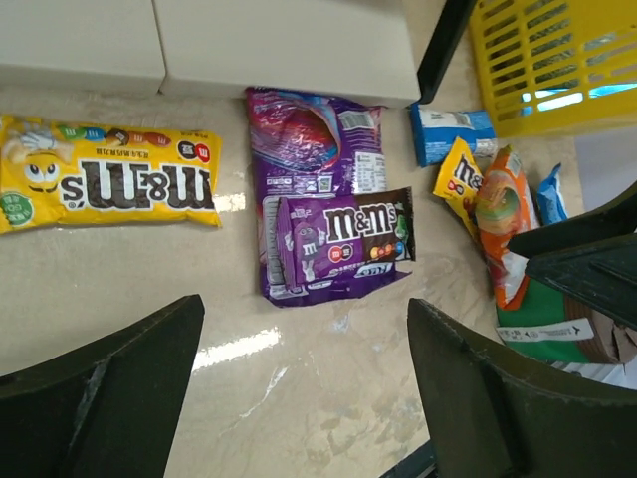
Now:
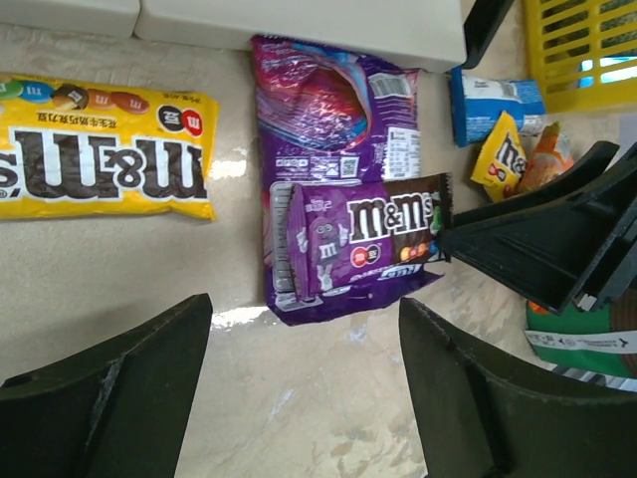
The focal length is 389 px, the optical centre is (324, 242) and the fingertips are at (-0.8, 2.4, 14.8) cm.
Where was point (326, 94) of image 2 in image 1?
[304, 128]
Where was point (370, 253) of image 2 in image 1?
[344, 251]
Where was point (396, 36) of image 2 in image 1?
[359, 82]
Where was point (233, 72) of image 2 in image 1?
[232, 115]
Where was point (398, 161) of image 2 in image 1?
[365, 179]
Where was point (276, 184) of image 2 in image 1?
[267, 198]
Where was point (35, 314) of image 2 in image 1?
[87, 297]
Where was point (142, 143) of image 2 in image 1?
[167, 168]
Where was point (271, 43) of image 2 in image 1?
[260, 92]
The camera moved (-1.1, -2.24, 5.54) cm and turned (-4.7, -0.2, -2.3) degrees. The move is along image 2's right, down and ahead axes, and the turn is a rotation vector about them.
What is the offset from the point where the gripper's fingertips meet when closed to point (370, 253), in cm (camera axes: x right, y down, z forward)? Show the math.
In image 1: (344, 251)
Lens distortion: small
Corrected for the turn = (344, 251) rotated by (4.7, 0.2, 2.3) degrees = (346, 220)
Shift in y = 220 - 253 = -33 px
Pixels from centre = 220 - 242 = -22 px
Depth = (focal length · move down - pixels from centre · move ahead) / shift = (389 · (-2.24) - (-22) · 5.54) / (-33) = (-871.36 - (-121.88)) / (-33) = -749.48 / (-33) = 22.7 cm
Right of the camera = (x - centre x) · depth / focal length = (370 - 324) · 22.7 / 389 = 2.7 cm
Down from the camera = (y - centre y) · depth / focal length = (253 - 242) · 22.7 / 389 = 0.6 cm
From the fingertips = (right, down, depth) - fingertips = (2.7, 0.6, 22.7) - (-0.8, 2.4, 14.8) = (3.5, -1.8, 7.9) cm
Between the fingers? no
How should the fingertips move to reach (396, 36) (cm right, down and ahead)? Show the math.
In image 1: (359, 82)
Lens distortion: small
Corrected for the turn = (359, 82) rotated by (4.7, 0.2, 2.3) degrees = (369, 45)
Shift in x = 369 - 396 = -27 px
Pixels from centre = 369 - 324 = 45 px
Depth = (focal length · move right - pixels from centre · move ahead) / shift = (389 · (-1.1) - 45 · 5.54) / (-27) = (-427.9 - 249.3) / (-27) = -677.2 / (-27) = 25.1 cm
Right of the camera = (x - centre x) · depth / focal length = (396 - 324) · 25.1 / 389 = 4.6 cm
Down from the camera = (y - centre y) · depth / focal length = (36 - 242) · 25.1 / 389 = -13.3 cm
From the fingertips = (right, down, depth) - fingertips = (4.6, -13.3, 25.1) - (-0.8, 2.4, 14.8) = (5.4, -15.7, 10.3) cm
Between the fingers? no
